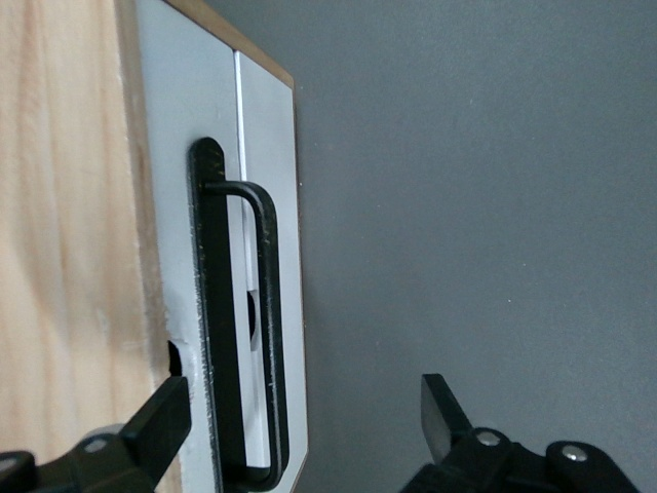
### How close are the fingertips to the black bar handle located at (254, 478), distance-wise?
A) 8.9 centimeters
B) 6.0 centimeters
A

